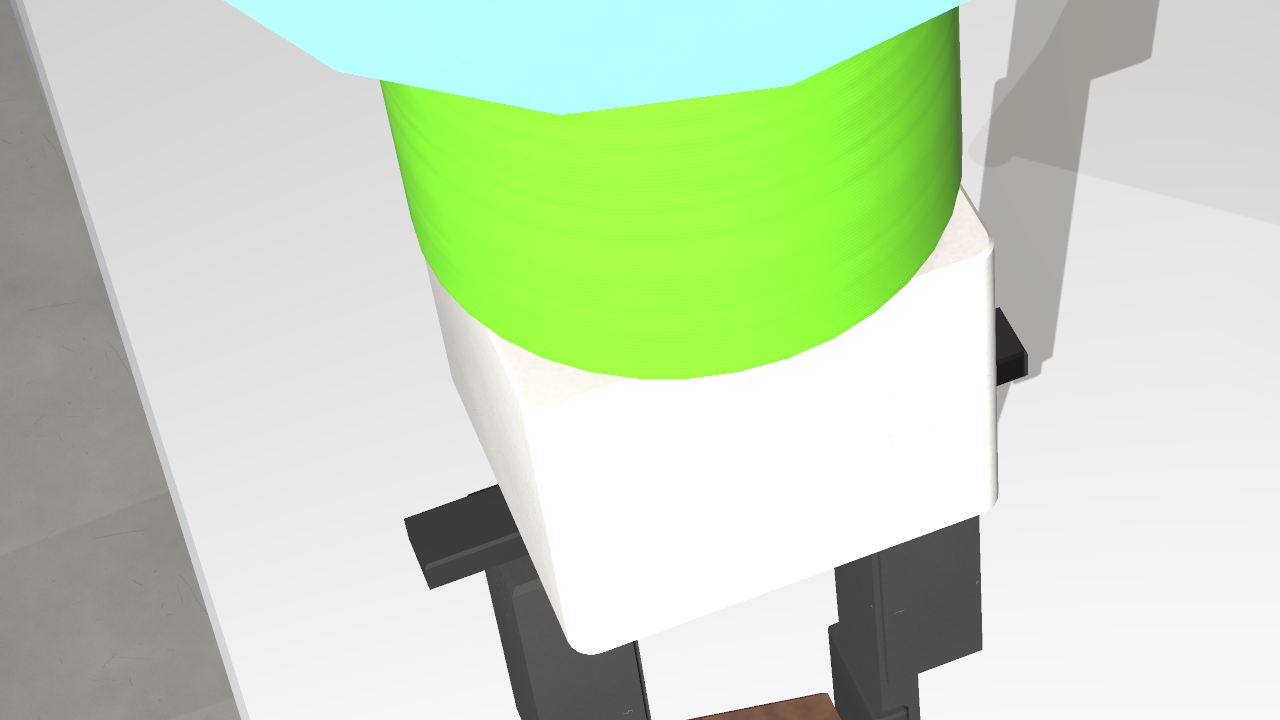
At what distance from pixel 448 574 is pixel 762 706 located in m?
0.106

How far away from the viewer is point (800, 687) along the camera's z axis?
2.406 feet

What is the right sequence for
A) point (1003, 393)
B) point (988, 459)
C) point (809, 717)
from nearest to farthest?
point (988, 459) < point (809, 717) < point (1003, 393)

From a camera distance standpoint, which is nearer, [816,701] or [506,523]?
[506,523]

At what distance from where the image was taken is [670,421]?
41.9 cm

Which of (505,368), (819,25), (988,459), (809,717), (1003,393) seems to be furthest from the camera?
(1003,393)

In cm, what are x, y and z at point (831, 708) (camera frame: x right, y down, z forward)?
(3.3, 6.0, 56.0)

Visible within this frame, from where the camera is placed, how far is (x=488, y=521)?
1.537 ft

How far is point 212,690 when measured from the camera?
1.621 m

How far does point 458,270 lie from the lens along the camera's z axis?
16.12 inches

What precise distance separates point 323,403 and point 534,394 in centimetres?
39.5

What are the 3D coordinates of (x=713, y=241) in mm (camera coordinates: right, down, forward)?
(9, -14, 386)

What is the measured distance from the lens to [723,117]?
0.370 m

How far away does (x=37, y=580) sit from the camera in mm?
1675

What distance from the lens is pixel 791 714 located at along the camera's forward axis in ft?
1.828

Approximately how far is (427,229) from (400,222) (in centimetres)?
42.5

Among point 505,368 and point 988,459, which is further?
point 988,459

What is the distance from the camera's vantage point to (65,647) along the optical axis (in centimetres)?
164.7

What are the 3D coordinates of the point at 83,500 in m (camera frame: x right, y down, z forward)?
(-0.294, 0.074, 1.706)

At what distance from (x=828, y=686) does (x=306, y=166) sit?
0.709 feet

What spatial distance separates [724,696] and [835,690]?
0.596ft

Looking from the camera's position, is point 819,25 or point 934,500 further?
point 934,500
